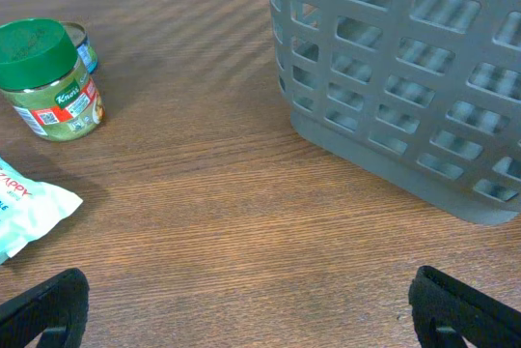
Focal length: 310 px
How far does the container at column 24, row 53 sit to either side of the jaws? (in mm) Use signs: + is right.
-175
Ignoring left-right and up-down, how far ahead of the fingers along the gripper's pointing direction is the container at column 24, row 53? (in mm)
175
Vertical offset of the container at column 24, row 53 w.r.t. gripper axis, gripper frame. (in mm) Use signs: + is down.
-51
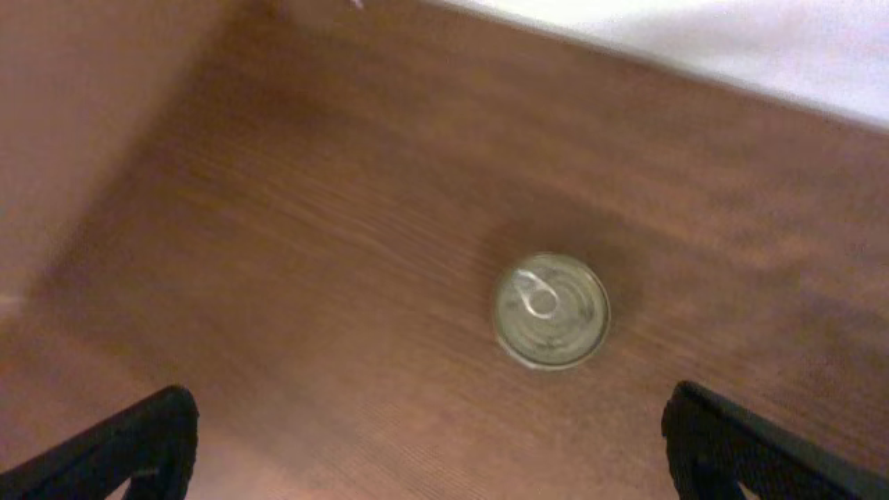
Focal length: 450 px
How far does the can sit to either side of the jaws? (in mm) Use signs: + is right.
69
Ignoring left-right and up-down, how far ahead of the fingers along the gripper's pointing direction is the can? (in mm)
180
